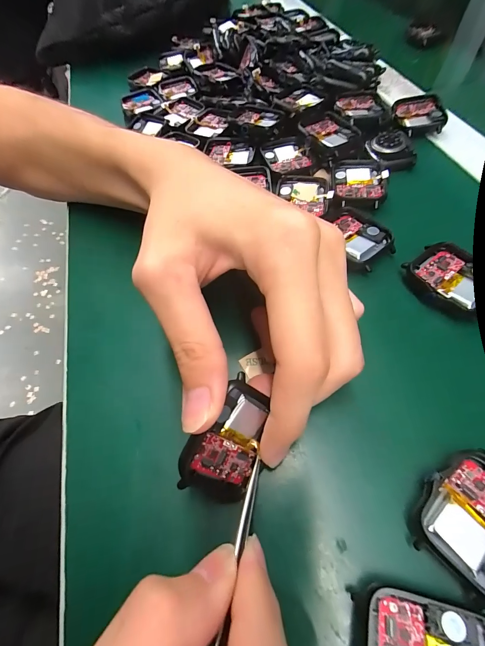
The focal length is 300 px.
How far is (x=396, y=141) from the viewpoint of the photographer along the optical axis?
23.0cm

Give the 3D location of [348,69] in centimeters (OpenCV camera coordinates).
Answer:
(9.0, -21.5, 25.5)

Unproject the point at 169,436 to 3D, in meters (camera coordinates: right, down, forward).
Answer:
(-0.035, 0.054, 0.143)

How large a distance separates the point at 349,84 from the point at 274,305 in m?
0.256

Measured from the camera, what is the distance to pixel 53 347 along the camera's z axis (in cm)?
106.0

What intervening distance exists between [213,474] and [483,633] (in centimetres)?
10.4

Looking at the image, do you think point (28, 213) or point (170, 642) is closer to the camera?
point (170, 642)

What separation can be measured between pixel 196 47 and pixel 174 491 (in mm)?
414

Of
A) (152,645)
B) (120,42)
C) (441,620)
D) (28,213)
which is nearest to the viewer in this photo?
(152,645)

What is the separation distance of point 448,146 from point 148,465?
1.043ft

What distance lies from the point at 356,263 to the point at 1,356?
127.0 cm

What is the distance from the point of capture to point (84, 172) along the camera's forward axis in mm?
194

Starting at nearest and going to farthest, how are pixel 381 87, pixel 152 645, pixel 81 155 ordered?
pixel 152 645 → pixel 81 155 → pixel 381 87

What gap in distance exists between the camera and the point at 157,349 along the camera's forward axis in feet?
0.557

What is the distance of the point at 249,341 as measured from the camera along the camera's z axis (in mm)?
167

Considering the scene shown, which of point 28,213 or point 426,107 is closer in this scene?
point 426,107

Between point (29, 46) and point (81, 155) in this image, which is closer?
point (81, 155)

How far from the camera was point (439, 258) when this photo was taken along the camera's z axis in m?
0.177

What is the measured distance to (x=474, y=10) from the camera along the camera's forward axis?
0.597 m

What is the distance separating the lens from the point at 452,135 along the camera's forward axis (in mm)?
247

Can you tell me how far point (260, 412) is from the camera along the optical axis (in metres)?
0.131

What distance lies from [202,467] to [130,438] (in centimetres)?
4.6

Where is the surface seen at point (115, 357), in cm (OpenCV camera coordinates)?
(-7.1, 1.9, 16.9)
